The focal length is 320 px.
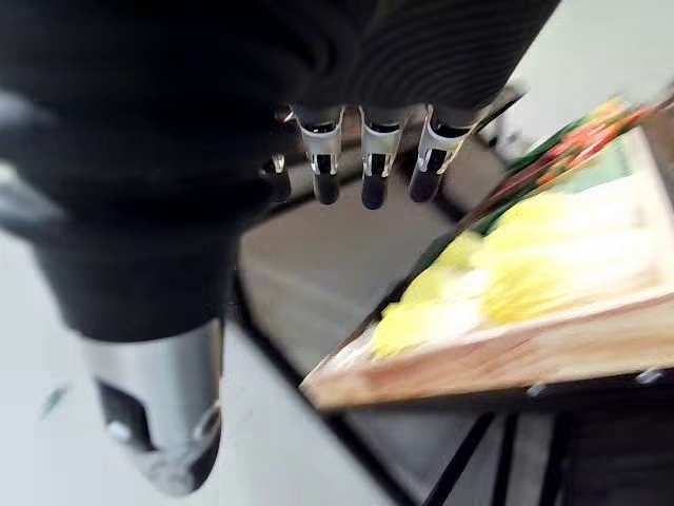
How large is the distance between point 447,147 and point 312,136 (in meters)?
0.072

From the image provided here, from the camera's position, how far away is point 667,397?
0.230 metres

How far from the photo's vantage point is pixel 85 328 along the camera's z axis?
0.063 metres

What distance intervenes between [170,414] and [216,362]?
0.048 ft

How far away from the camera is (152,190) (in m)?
0.053

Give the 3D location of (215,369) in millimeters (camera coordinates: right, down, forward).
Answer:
(-27, 25, 77)

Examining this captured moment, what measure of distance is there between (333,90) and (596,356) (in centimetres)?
27.3

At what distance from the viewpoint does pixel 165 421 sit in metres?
0.072

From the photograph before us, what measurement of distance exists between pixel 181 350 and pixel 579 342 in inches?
10.68

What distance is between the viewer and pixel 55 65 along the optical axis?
0.132 ft

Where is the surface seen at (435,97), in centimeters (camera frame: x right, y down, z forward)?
(2.7, -4.2, 8.0)

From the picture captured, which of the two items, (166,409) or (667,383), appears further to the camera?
(667,383)

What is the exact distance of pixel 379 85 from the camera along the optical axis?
7.1 centimetres

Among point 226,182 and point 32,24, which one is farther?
point 226,182

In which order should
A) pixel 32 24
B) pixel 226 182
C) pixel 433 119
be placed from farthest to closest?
pixel 433 119, pixel 226 182, pixel 32 24

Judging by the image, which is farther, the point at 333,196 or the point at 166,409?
the point at 333,196

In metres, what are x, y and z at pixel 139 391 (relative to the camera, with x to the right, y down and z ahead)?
(-0.041, 0.027, 0.068)

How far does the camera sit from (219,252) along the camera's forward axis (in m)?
0.065

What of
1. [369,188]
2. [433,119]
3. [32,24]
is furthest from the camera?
[369,188]

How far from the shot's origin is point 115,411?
2.75 inches

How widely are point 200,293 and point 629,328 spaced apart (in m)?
0.265

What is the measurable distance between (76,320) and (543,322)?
27.8 cm

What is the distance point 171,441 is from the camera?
0.246 ft
